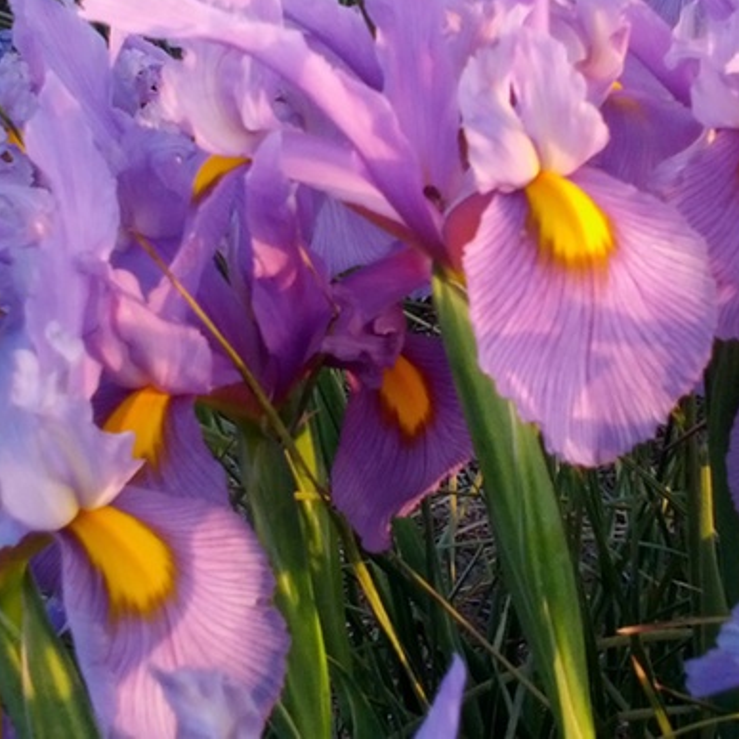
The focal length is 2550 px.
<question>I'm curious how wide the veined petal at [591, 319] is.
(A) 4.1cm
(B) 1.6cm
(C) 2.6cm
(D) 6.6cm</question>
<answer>A</answer>
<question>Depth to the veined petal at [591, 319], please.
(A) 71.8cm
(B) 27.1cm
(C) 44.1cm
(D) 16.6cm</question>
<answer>C</answer>
